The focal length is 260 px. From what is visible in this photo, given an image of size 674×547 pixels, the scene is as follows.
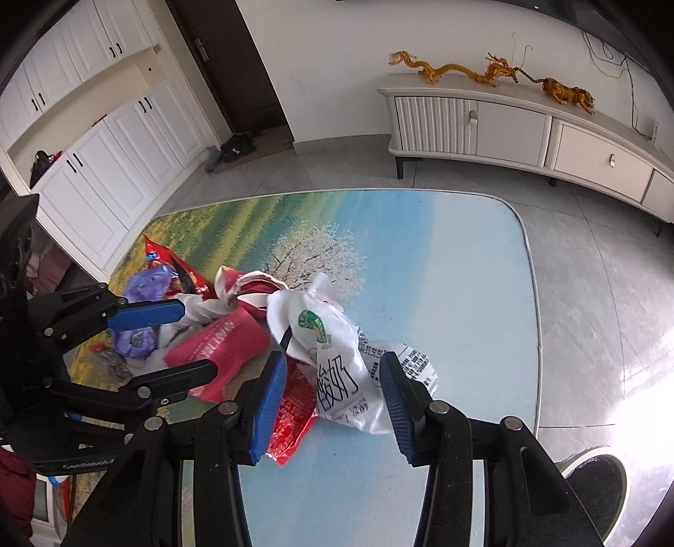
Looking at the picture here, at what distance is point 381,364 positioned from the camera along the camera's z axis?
114mm

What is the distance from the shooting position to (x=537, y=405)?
0.108 m

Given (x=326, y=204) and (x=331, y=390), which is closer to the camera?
(x=331, y=390)

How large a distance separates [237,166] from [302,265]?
172.3cm

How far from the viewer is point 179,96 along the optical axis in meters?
1.426

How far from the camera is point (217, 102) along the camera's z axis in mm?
1678

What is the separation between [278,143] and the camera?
158.7 centimetres

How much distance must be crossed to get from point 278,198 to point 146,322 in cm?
20.1

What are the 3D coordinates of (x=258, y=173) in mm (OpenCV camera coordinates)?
(-448, -721, 1395)

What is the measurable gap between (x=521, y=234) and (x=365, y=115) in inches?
46.75

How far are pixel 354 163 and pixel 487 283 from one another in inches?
46.34

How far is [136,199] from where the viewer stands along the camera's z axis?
1.416 metres

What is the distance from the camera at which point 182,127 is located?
1.586m

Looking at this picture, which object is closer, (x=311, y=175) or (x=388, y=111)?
(x=388, y=111)

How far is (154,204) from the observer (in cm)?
158.4

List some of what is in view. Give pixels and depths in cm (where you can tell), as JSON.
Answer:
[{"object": "green logo", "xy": [309, 321], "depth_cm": 12.6}, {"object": "round black bin", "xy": [598, 476]}, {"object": "dark door", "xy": [236, 63]}]

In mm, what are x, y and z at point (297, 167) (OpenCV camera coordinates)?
(-191, -685, 1286)

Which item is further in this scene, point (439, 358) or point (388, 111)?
point (388, 111)
